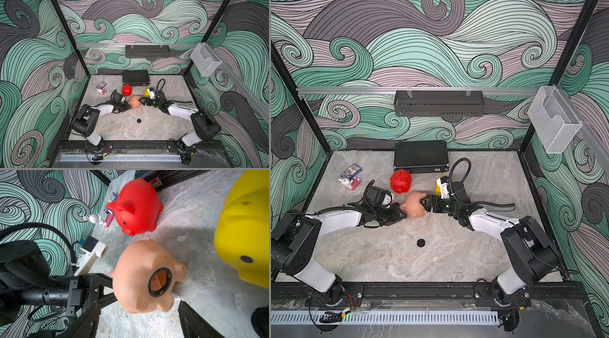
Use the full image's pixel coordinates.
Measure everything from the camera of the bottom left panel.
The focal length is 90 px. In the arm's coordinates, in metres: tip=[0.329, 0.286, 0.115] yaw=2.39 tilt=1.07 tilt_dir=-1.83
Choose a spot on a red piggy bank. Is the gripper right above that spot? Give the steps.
Red piggy bank: at (138, 206)
Spot straight below the gripper: (163, 304)
Offset right in the image ≈ -0.021 m
Offset up in the image ≈ 0.168 m
Image right, in the arm's axes = (cos(yaw), sin(yaw)) = (cos(2.39), sin(2.39)) = (-0.731, 0.683)
Image up, in the arm's axes = (-sin(yaw), cos(yaw)) = (-0.683, -0.731)
Move = offset right × image right + offset up × image up = -0.021 × (-0.731, 0.683) + 0.168 × (-0.683, -0.731) = (-0.099, -0.137) m
New position = tip + move = (0.329, 0.286) + (-0.099, -0.137) = (0.230, 0.149) m
Distance to move = √((-0.099)² + (-0.137)²) = 0.169 m
Lined up (within 0.02 m)? 0.169 ≥ 0.02, so no
